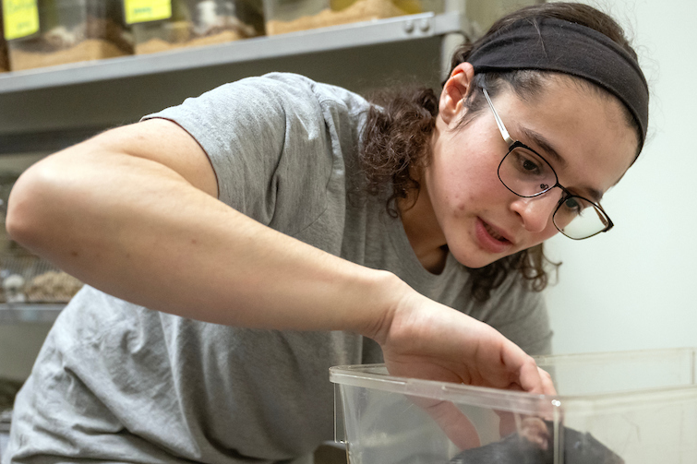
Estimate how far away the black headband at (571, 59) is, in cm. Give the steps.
Endpoints: (467, 60), (646, 134)
Actual span ~ 18.7 cm
Span in the image = sqrt((646 - 467)**2 + (134 - 60)**2) = 194 px
Focal length ~ 860 px
Distance = focal length * actual span / span in the image = 860 * 18.7 / 194 = 82.9 cm
